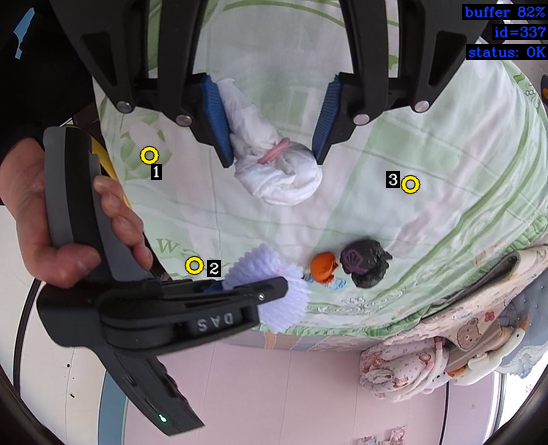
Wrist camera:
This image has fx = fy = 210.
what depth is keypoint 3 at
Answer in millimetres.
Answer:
202 millimeters
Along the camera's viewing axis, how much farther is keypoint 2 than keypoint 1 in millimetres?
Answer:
202 millimeters
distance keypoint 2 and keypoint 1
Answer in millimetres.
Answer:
274 millimeters
